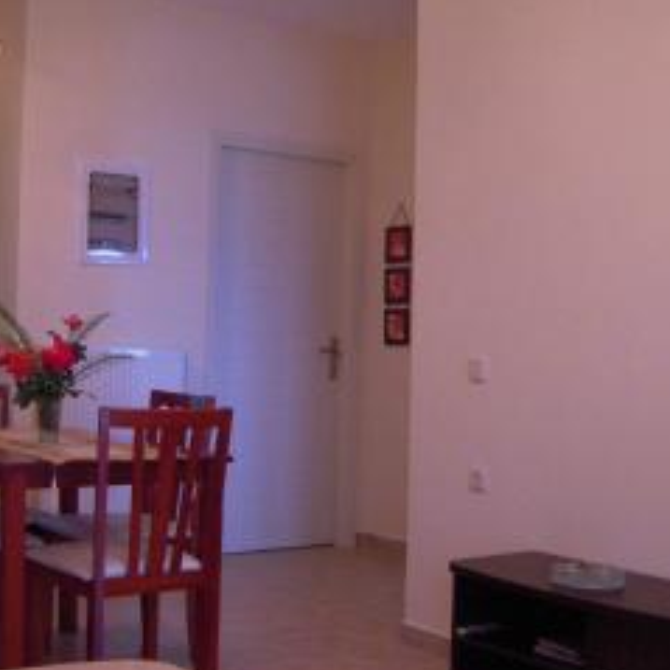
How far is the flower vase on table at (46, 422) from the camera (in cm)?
370.1
